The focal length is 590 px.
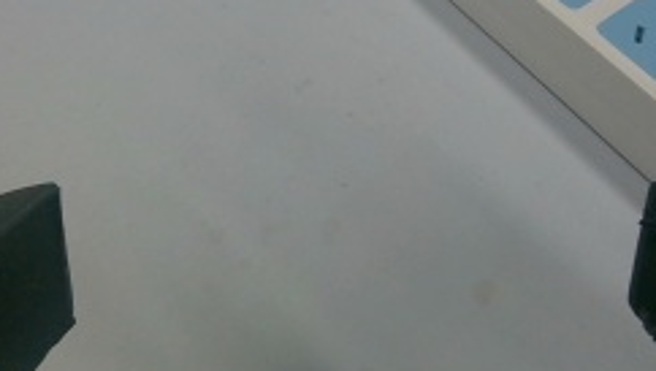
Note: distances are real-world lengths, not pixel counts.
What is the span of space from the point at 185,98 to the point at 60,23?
0.059 m

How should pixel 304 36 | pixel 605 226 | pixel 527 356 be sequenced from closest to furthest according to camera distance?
pixel 527 356
pixel 605 226
pixel 304 36

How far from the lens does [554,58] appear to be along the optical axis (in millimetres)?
198

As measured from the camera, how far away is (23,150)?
0.182 m

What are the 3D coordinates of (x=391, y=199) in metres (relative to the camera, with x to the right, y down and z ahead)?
(0.020, 0.004, 0.185)

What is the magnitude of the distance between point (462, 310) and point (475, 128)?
63 mm

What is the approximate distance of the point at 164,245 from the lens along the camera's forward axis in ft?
0.563

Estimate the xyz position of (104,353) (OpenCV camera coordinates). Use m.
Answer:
(-0.060, 0.045, 0.156)

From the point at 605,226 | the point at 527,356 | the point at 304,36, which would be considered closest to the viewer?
the point at 527,356

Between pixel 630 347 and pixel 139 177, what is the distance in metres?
0.151

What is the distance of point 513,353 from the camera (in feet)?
0.545

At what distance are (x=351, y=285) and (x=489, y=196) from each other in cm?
5.4

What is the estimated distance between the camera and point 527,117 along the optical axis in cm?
20.5

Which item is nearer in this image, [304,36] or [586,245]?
[586,245]

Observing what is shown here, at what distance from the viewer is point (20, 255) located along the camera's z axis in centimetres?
7.6

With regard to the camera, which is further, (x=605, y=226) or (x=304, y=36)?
(x=304, y=36)

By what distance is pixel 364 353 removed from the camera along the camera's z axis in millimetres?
162

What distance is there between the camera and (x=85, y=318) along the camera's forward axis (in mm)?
160

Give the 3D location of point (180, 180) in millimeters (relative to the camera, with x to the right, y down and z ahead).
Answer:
(-46, -2, 182)

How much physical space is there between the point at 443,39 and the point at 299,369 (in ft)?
0.426

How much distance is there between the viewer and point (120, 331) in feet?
0.521

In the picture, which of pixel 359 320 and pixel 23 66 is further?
pixel 23 66

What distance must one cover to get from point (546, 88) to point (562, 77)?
10mm
